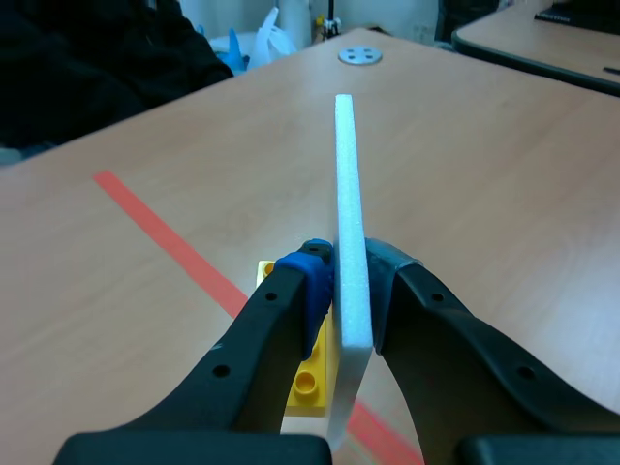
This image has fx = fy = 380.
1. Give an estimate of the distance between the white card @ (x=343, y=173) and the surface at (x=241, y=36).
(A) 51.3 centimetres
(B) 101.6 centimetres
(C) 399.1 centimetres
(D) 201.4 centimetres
D
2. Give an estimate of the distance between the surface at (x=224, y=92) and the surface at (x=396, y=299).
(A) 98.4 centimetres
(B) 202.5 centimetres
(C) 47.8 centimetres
C
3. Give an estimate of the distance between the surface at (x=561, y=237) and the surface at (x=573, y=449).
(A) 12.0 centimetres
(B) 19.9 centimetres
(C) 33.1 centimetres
C
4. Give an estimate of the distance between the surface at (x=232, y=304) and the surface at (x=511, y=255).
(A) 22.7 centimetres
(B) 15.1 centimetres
A
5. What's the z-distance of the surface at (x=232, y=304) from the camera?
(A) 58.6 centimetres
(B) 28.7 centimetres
B
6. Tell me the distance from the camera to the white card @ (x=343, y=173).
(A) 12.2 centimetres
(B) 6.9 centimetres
A
